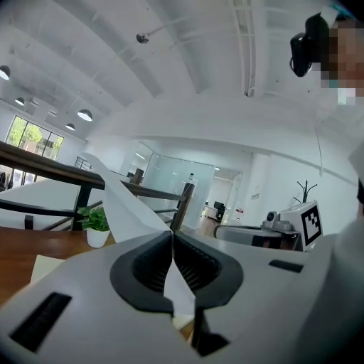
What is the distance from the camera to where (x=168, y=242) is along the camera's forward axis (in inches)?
3.74

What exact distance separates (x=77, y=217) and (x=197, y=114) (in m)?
2.573

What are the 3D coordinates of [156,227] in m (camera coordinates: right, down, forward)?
(-0.028, 0.051, 0.111)

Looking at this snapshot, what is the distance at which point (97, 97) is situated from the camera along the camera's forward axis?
8.455 feet

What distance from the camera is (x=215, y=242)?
0.081 m

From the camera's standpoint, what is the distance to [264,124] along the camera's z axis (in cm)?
159.0

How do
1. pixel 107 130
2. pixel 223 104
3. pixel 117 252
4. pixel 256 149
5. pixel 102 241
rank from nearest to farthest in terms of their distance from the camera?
pixel 117 252 → pixel 102 241 → pixel 256 149 → pixel 223 104 → pixel 107 130

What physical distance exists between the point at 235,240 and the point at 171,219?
1.555 metres

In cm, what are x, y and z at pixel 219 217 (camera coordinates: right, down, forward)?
(184.6, 172.6, 494.1)

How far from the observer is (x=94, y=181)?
43.1cm

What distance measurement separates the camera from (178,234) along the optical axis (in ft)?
0.328

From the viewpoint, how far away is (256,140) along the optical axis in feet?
5.196

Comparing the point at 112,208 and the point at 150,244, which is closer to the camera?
the point at 150,244

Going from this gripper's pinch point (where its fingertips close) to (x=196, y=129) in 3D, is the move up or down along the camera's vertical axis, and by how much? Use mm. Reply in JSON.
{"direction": "up", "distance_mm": 1109}

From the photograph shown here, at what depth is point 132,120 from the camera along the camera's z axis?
2.981m

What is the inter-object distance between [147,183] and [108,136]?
2515 mm

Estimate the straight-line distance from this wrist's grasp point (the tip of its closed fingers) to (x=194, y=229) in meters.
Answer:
3.754

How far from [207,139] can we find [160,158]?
9.942 ft

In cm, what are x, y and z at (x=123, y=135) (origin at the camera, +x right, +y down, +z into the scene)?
(-187.3, -151.7, 298.9)

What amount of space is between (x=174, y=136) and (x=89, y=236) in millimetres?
2267

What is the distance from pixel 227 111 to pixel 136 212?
2.500 m

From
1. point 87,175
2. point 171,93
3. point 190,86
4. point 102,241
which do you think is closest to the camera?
point 102,241

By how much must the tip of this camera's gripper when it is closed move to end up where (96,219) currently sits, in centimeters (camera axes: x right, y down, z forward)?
(-32.6, 9.9, 21.8)

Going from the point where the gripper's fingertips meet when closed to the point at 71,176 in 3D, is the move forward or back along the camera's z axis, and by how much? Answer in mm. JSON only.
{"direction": "forward", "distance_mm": 217}

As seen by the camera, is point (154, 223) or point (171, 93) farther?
point (171, 93)

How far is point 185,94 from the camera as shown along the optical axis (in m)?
2.429

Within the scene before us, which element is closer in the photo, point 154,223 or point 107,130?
point 154,223
